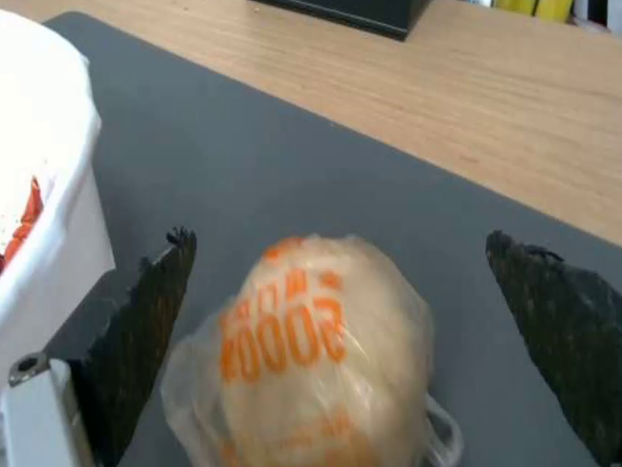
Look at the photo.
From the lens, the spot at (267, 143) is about 10.2 inches away.
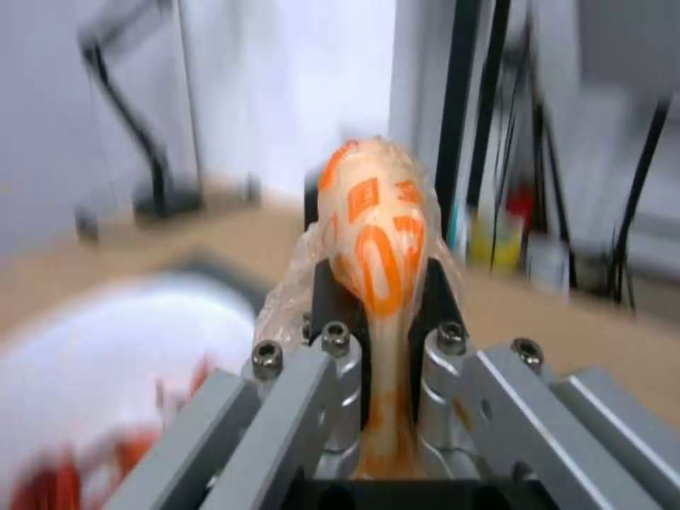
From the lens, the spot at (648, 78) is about 50.4 inches away.
